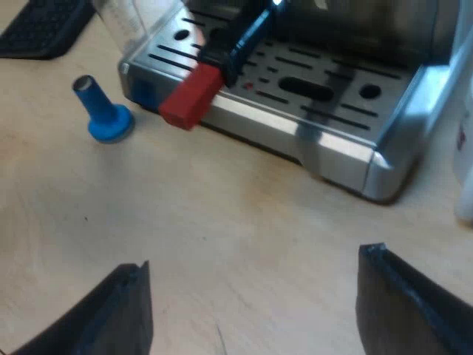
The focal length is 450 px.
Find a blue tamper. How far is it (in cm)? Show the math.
Pixel: (103, 111)
Endpoints: (72, 88), (125, 136)
Apparent span = √((125 - 72)² + (136 - 88)²) = 72 px
True span ≈ 7.5 cm
Distance = focal length · true span / apparent span = 450 · 7.5 / 72 = 46.9 cm
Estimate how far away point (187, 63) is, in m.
0.476
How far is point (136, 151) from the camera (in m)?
0.500
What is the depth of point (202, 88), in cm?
30.4
